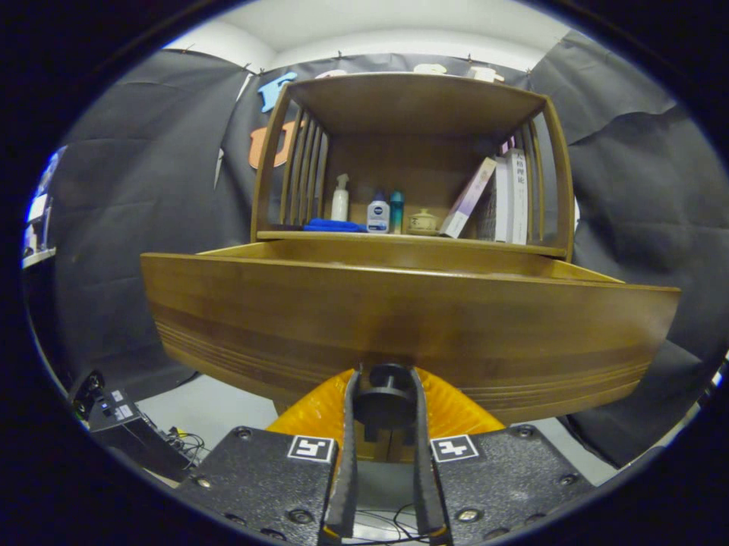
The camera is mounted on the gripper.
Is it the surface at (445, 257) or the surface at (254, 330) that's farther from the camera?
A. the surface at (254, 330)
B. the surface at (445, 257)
B. the surface at (445, 257)
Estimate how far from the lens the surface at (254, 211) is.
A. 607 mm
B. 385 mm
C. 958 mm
B. 385 mm
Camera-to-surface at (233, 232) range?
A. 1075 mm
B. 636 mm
A. 1075 mm
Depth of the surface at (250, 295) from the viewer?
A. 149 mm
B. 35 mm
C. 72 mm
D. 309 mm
A. 149 mm
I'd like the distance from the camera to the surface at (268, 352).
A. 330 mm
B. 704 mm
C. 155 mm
C. 155 mm
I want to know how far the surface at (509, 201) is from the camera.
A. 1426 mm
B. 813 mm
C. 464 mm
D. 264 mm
C. 464 mm
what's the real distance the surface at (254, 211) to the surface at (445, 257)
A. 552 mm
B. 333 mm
B. 333 mm
